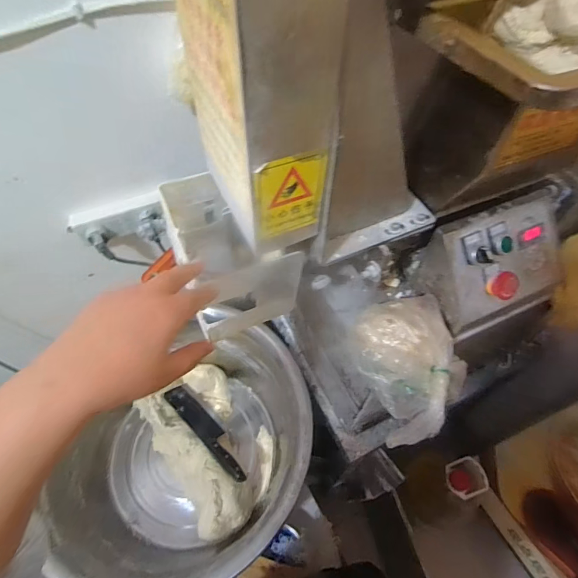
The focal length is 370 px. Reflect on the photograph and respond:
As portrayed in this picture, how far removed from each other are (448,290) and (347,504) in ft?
3.224

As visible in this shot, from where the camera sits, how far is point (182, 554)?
0.813 m

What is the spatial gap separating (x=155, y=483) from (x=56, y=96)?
2.905ft

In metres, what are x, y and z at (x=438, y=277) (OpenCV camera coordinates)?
(0.212, -0.016, 0.529)

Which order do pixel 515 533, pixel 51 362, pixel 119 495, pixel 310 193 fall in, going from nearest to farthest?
pixel 51 362 → pixel 310 193 → pixel 119 495 → pixel 515 533

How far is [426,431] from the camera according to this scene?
50.7 cm

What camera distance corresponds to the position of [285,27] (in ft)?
0.754

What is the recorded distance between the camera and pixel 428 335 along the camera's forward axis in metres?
0.503

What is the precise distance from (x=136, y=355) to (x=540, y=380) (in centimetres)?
106.5

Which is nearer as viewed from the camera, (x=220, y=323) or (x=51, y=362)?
(x=51, y=362)

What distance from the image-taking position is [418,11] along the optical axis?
12.34 inches

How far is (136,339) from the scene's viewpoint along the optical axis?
0.834ft

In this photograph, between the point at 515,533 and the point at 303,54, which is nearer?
the point at 303,54

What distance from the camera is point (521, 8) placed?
0.367m

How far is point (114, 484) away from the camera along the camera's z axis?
0.929m

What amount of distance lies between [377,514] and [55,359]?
4.393 feet

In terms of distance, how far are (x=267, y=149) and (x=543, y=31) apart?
1.057ft

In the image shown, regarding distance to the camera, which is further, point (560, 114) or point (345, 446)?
point (345, 446)

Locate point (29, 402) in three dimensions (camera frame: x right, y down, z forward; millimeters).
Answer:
(-156, 68, 224)

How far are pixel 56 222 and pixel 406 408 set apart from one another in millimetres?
673

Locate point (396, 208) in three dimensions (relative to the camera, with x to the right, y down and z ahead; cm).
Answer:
(13.7, -10.3, 47.6)

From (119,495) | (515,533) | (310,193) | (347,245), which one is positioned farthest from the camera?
(515,533)

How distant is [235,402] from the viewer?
1.059 metres
